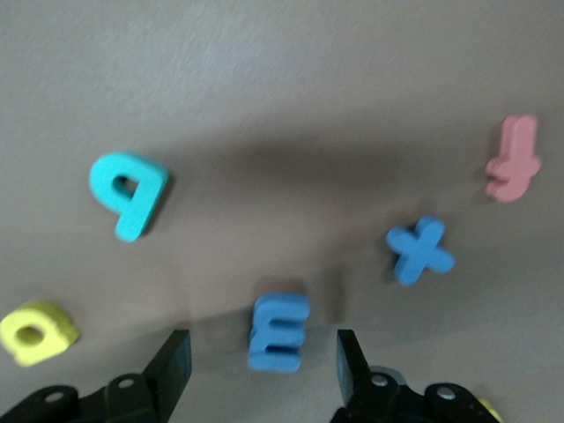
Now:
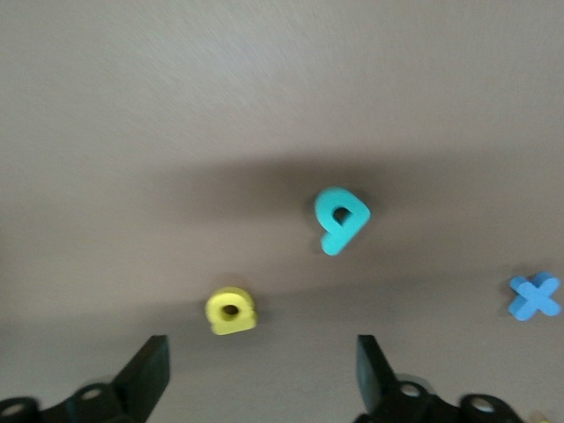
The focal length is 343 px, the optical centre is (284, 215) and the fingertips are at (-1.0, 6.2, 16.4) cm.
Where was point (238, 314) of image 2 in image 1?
[42, 335]
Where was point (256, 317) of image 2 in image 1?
[73, 334]
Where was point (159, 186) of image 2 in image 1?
out of view
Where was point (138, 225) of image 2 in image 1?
out of view
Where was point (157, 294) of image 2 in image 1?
out of view
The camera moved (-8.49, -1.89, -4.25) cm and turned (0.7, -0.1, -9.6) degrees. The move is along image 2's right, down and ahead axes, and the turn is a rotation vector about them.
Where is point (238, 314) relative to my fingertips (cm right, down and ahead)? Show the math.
Same point in image 1: (42, 335)
Lens distortion: small
Without the rotation = (42, 335) rotated by (-0.7, 0.1, 9.6) degrees = (25, 297)
Disparity in x = 25 − 238 = -213 px
Pixels from centre = 25 − 284 = -259 px
Depth = (focal length × move right − pixels from centre × move ahead) ÷ disparity = (343 × (-8.49) − (-259) × (-4.25)) ÷ (-213) = (-2912.07 − 1100.75) ÷ (-213) = -4012.82 ÷ (-213) = 18.8 cm
Right of the camera = (x − centre x) × depth ÷ focal length = (238 − 284) × 18.8 ÷ 343 = -2.5 cm
Down from the camera = (y − centre y) × depth ÷ focal length = (314 − 215) × 18.8 ÷ 343 = 5.4 cm
From the fingertips = (right, down, depth) − fingertips = (-2.5, 5.4, 18.8) − (-1.0, 6.2, 16.4) = (-1.5, -0.8, 2.4) cm
If I closed now, would that point be between the fingertips? no
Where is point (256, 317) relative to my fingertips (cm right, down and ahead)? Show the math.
Same point in image 1: (73, 334)
Lens distortion: small
Without the rotation = (73, 334) rotated by (-0.7, 0.1, 9.6) degrees = (56, 302)
Disparity in x = 56 − 256 = -200 px
Pixels from centre = 56 − 284 = -228 px
Depth = (focal length × move right − pixels from centre × move ahead) ÷ disparity = (343 × (-8.49) − (-228) × (-4.25)) ÷ (-200) = (-2912.07 − 969) ÷ (-200) = -3881.07 ÷ (-200) = 19.4 cm
Right of the camera = (x − centre x) × depth ÷ focal length = (256 − 284) × 19.4 ÷ 343 = -1.6 cm
Down from the camera = (y − centre y) × depth ÷ focal length = (317 − 215) × 19.4 ÷ 343 = 5.8 cm
From the fingertips = (right, down, depth) − fingertips = (-1.6, 5.8, 19.4) − (-1.0, 6.2, 16.4) = (-0.6, -0.4, 3.0) cm
If I closed now, would that point be between the fingertips? no
